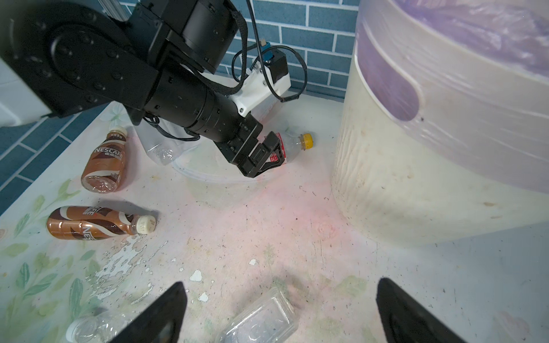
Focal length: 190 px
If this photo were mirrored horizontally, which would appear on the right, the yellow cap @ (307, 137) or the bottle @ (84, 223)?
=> the bottle
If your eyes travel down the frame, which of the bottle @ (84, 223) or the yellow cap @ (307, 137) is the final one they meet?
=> the bottle
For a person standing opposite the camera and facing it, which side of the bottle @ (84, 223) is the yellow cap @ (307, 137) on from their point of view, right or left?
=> left
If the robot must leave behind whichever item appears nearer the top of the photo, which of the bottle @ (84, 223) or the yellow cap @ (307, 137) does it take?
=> the bottle
